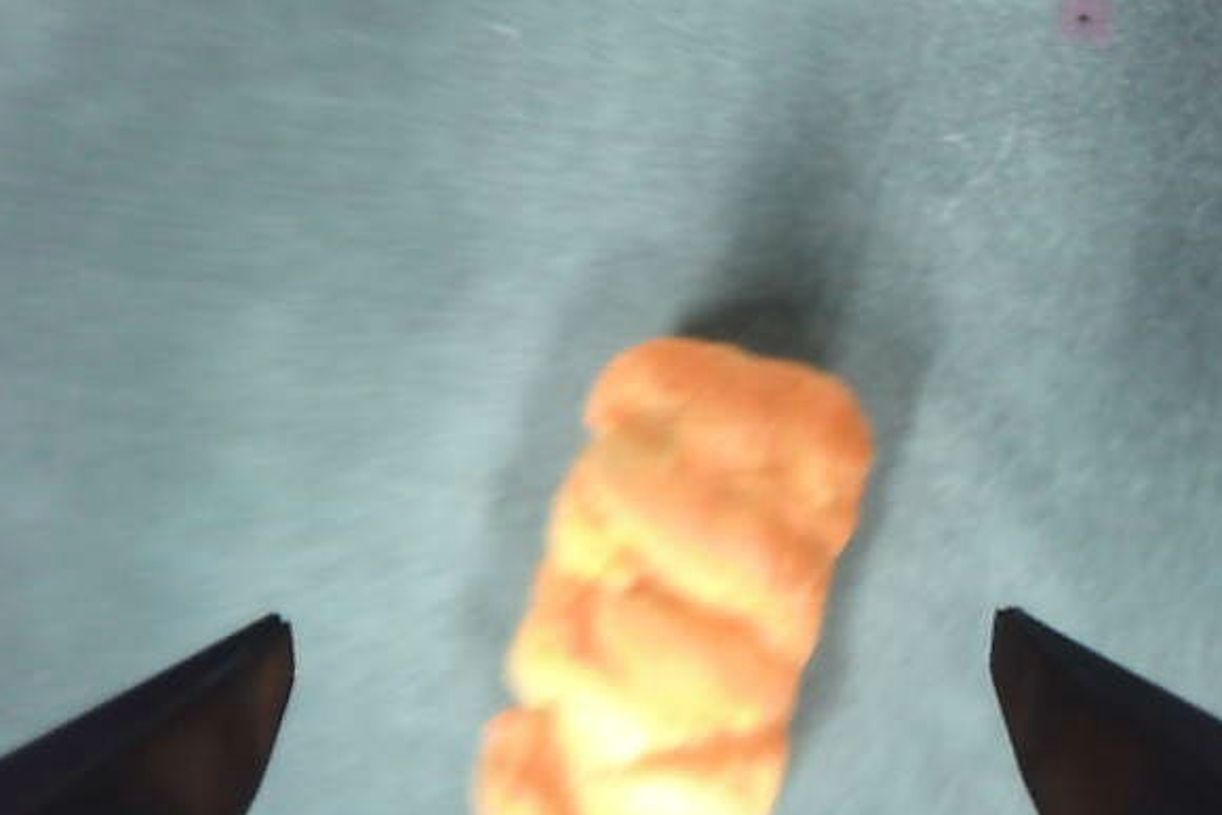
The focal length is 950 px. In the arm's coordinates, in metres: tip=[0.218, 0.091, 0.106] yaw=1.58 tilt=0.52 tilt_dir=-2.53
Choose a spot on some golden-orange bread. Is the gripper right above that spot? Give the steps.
Golden-orange bread: at (704, 510)
Where the gripper would land: (708, 605)
Offset right in the image ≈ -0.001 m
Offset up in the image ≈ 0.015 m
Image right, in the arm's axes = (cos(yaw), sin(yaw)) = (cos(1.58), sin(1.58)) = (-0.009, 1.000)
Image up, in the arm's axes = (-sin(yaw), cos(yaw)) = (-1.000, -0.009)
Move = offset right × image right + offset up × image up = -0.001 × (-0.009, 1.000) + 0.015 × (-1.000, -0.009) = (-0.015, -0.001) m
New position = tip + move = (0.218, 0.091) + (-0.015, -0.001) = (0.203, 0.090) m
Distance to move = √((-0.015)² + (-0.001)²) = 0.015 m
Lined up (within 0.02 m)? 0.015 < 0.02, so yes
